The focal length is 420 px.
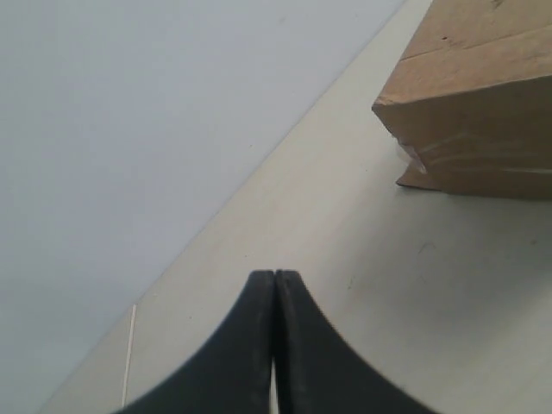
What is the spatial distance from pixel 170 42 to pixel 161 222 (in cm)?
27.3

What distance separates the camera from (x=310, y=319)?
89mm

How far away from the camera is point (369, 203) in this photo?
0.416 meters

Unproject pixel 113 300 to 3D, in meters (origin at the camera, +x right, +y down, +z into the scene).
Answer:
(-0.267, 0.187, 0.710)

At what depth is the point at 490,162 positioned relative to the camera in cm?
27.3

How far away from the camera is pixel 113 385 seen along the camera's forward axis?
0.611 metres

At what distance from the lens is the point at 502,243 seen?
11.17 inches

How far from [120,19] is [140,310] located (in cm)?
44.9

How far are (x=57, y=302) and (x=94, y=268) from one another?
81 millimetres

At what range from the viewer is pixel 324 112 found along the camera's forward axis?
621 millimetres

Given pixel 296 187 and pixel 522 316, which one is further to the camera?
pixel 296 187

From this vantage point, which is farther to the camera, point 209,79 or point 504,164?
point 209,79

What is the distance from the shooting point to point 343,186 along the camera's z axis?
1.540ft

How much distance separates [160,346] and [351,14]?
0.542 m

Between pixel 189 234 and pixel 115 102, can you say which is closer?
pixel 115 102

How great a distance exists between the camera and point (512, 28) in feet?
0.781

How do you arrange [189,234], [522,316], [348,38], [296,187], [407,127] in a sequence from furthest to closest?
[189,234]
[348,38]
[296,187]
[407,127]
[522,316]

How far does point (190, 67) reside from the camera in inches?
23.45

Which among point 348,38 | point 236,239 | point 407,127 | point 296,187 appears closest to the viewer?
point 407,127

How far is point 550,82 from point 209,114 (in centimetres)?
48.9

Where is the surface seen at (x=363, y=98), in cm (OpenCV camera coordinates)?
(11.7, -11.7, 55.7)

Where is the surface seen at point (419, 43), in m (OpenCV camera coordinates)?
(0.105, -0.104, 0.310)

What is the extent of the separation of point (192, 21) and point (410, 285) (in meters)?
0.444
